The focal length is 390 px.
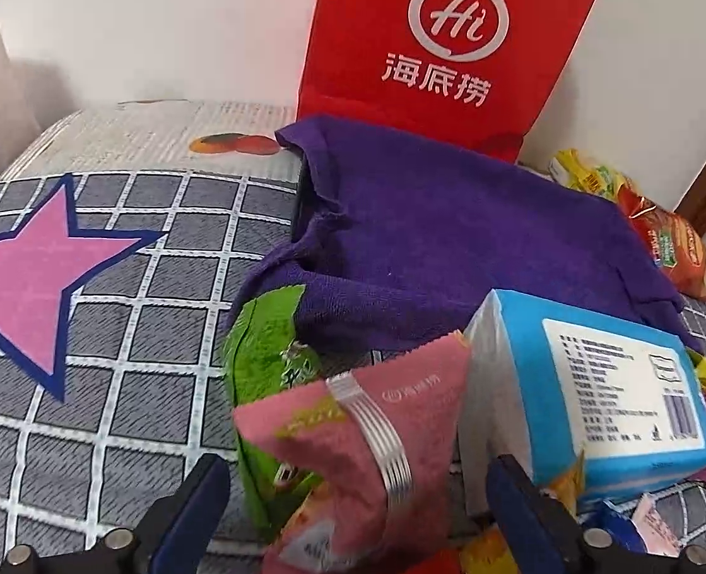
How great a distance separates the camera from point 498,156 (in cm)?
36.3

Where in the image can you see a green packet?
[265, 372]

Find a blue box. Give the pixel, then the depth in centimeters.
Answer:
[611, 384], 14.0 centimeters

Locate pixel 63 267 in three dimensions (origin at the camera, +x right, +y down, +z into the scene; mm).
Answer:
(-176, -21, 189)

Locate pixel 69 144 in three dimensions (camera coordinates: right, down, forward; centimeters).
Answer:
(-27.4, -15.5, 28.9)

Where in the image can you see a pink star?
(19, 290)

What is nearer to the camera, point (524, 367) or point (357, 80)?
point (524, 367)

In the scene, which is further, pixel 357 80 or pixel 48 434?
pixel 357 80

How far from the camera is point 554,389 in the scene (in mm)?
131

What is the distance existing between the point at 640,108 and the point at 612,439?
0.55 m

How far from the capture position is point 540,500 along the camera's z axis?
74 millimetres

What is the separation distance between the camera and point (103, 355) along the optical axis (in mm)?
159

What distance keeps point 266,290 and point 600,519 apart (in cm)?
20.2

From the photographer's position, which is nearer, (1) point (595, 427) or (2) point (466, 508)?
(1) point (595, 427)

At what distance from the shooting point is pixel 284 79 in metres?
0.40

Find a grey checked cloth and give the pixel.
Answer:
[19, 454]

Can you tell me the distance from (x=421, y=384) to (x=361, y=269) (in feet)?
0.40

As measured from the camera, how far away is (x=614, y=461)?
4.58 inches

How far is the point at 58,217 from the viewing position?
215 mm

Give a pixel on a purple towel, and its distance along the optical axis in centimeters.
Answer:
(447, 246), 27.1 centimeters

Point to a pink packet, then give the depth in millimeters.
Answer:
(359, 445), 96 millimeters

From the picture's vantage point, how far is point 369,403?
0.11m

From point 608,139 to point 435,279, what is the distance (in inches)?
17.98
